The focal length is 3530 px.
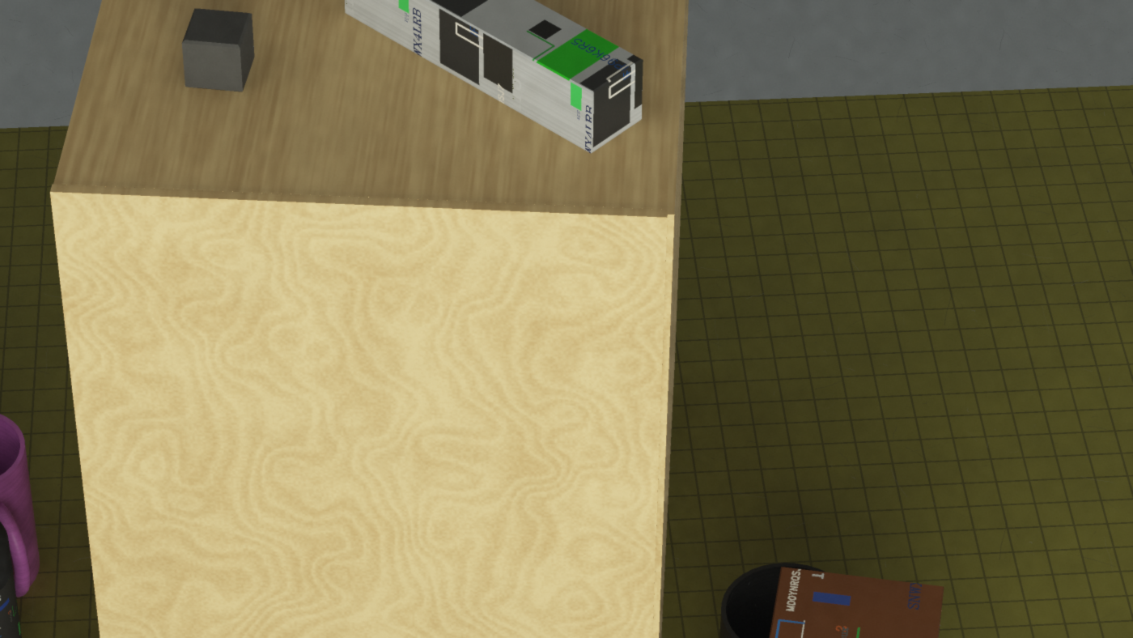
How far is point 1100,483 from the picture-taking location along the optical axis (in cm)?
239.6

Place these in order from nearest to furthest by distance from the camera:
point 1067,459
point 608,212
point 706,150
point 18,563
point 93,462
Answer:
1. point 608,212
2. point 93,462
3. point 18,563
4. point 1067,459
5. point 706,150

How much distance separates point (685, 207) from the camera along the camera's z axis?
2.62m

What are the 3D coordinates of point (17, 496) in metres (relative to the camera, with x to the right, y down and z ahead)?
(-0.351, 0.114, 2.259)

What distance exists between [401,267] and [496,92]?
0.367 ft

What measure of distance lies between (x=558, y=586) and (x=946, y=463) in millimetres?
511

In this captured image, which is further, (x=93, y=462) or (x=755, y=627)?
(x=755, y=627)

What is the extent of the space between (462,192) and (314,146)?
0.09 metres

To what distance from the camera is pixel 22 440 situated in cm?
226.4

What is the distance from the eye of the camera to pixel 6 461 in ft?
7.56

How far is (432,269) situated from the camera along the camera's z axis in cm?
182.8

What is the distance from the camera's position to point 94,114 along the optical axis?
1.86m

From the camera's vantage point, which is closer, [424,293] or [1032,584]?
[424,293]

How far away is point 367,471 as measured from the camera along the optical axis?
1925 millimetres

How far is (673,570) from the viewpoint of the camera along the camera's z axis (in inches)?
91.73

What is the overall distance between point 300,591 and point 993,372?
2.218 feet

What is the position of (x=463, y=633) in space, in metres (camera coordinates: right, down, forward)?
(-0.059, 0.179, 2.004)
